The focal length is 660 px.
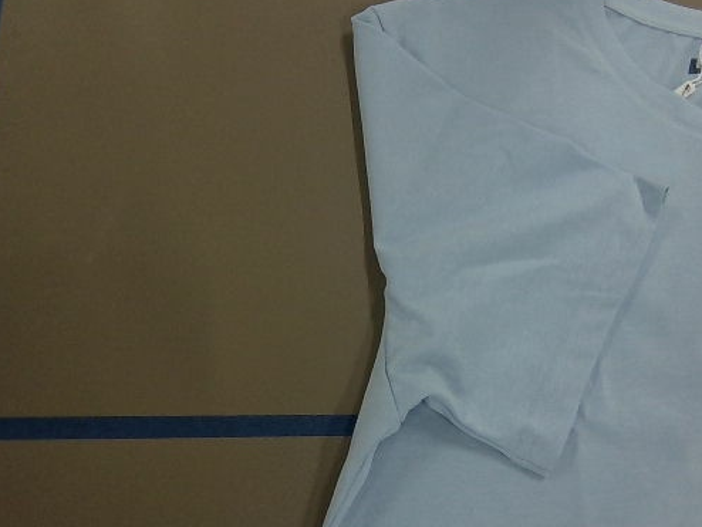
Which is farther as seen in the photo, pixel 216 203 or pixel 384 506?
pixel 216 203

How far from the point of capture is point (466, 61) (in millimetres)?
399

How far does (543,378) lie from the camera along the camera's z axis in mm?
338

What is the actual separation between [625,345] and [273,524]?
0.20m

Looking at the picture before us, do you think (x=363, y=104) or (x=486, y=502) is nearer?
(x=486, y=502)

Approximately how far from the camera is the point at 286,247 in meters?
0.34

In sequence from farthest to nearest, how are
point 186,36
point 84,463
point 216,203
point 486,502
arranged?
point 186,36 > point 216,203 > point 486,502 > point 84,463

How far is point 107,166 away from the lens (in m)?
0.34

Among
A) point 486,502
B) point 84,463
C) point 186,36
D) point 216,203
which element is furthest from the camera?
point 186,36

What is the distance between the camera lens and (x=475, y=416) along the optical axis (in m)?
0.32

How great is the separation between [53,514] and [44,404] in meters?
0.05

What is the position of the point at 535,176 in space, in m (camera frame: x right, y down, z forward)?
(0.106, -0.050, 0.380)

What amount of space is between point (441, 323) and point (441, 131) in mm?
114

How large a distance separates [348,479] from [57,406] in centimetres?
13.7

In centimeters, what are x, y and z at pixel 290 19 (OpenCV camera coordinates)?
(-3.6, -14.4, 38.8)

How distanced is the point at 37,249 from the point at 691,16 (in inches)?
16.88

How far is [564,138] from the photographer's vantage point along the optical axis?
1.285 ft

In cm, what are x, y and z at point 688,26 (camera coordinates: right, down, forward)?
(22.4, -15.8, 43.7)

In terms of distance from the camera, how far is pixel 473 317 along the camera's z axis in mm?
342

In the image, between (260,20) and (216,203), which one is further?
(260,20)

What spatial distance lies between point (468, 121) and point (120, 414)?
24.5 centimetres

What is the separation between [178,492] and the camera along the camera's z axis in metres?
0.30

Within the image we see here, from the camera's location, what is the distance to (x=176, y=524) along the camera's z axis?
29.4 centimetres
